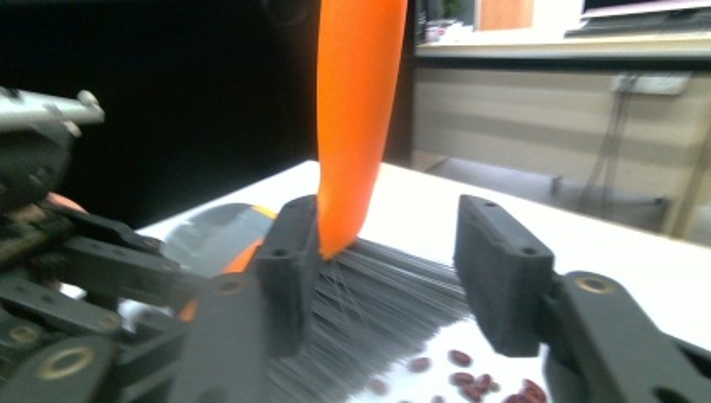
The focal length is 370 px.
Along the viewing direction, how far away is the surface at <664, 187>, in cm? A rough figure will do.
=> 114 cm.
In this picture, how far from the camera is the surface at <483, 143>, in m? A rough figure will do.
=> 1.49 m.
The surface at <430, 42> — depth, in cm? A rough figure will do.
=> 143 cm.
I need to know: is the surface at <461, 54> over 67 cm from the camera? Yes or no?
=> Yes.
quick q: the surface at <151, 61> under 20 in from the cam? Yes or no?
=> No.
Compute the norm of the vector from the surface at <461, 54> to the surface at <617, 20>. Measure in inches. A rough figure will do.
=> 25 in.
